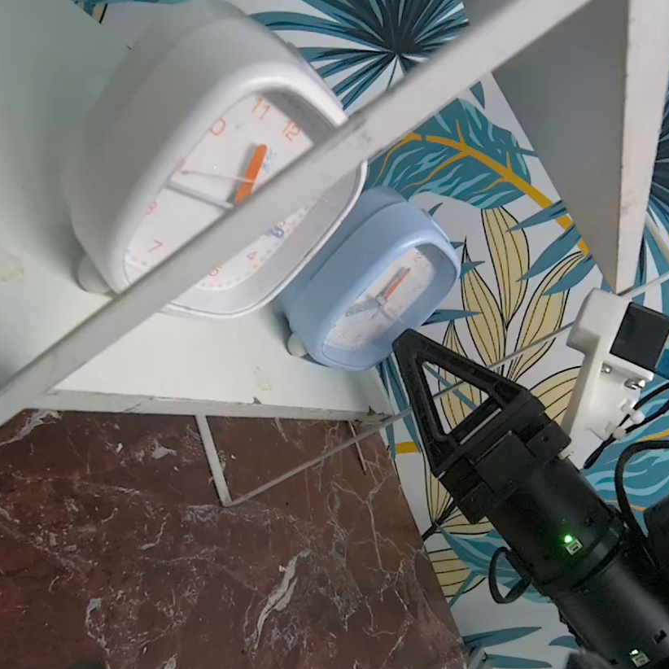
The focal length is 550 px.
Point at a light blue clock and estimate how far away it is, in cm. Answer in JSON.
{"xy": [382, 274], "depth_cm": 28.4}
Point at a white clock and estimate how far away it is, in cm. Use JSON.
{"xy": [214, 104], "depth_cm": 14.9}
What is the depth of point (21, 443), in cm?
32.3
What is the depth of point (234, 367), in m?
0.242
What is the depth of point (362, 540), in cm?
62.6
